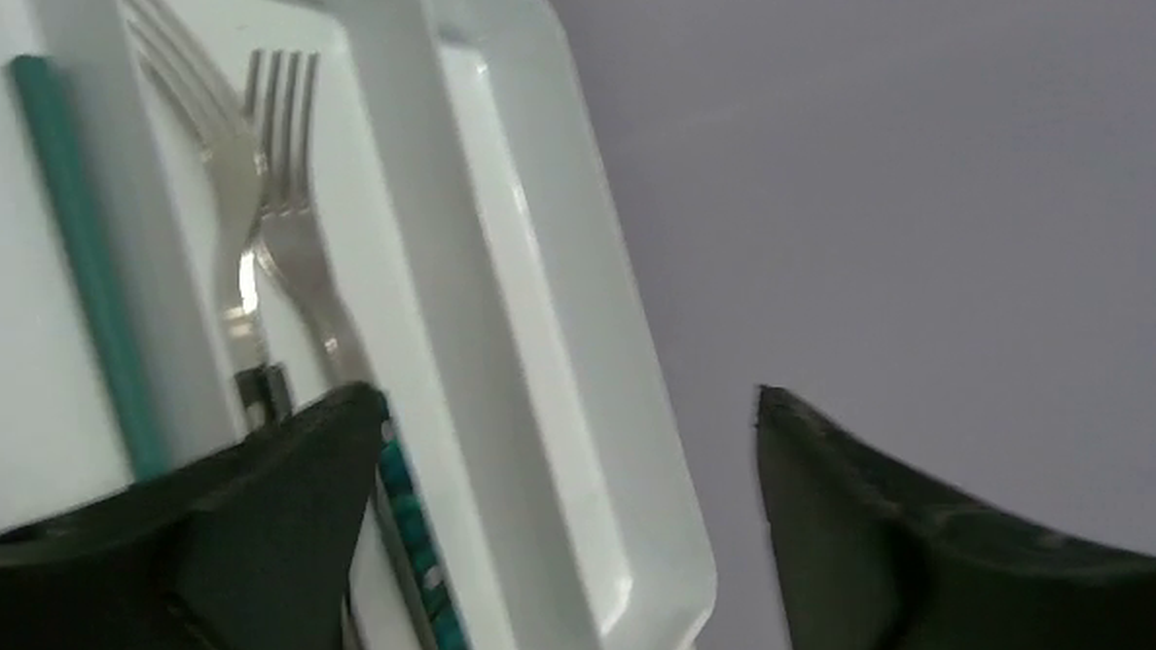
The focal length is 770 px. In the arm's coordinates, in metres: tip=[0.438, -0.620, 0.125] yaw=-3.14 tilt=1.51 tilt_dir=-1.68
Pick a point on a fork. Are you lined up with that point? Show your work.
Fork: pixel (292, 257)
Where the gripper would land, going straight down: (243, 478)
Error right in the picture ~ -0.005 m (measured in the arm's xy plane; from this camera angle, the point appears right of the landing spot)
Error up in the picture ~ 0.064 m
Picture right, in the arm's axes = (cos(yaw), sin(yaw)) = (cos(-3.14), sin(-3.14)) = (-1.000, -0.002)
Picture up, in the arm's axes = (-sin(yaw), cos(yaw)) = (0.002, -1.000)
Move = error right * picture right + error up * picture up = -0.005 * (-1.000, -0.002) + 0.064 * (0.002, -1.000) = (0.005, -0.064) m
Goal = tip + move = (0.438, -0.620) + (0.005, -0.064) = (0.443, -0.684) m
Distance to move = sqrt(0.005**2 + (-0.064)**2) = 0.064 m
Lined up (within 0.02 m)? 0.064 >= 0.02, so no
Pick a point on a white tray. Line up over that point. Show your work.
White tray: pixel (582, 588)
Where the gripper would land, going straight down: (243, 478)
Error right in the picture ~ 0.111 m
Error up in the picture ~ -0.008 m
Picture right, in the arm's axes = (cos(yaw), sin(yaw)) = (cos(-3.14), sin(-3.14)) = (-1.000, -0.002)
Picture up, in the arm's axes = (-sin(yaw), cos(yaw)) = (0.002, -1.000)
Move = error right * picture right + error up * picture up = 0.111 * (-1.000, -0.002) + (-0.008) * (0.002, -1.000) = (-0.111, 0.008) m
Goal = tip + move = (0.438, -0.620) + (-0.111, 0.008) = (0.327, -0.612) m
Distance to move = sqrt((-0.111)**2 + 0.008**2) = 0.111 m
Lined up already (within 0.02 m)? 0.111 >= 0.02, so no
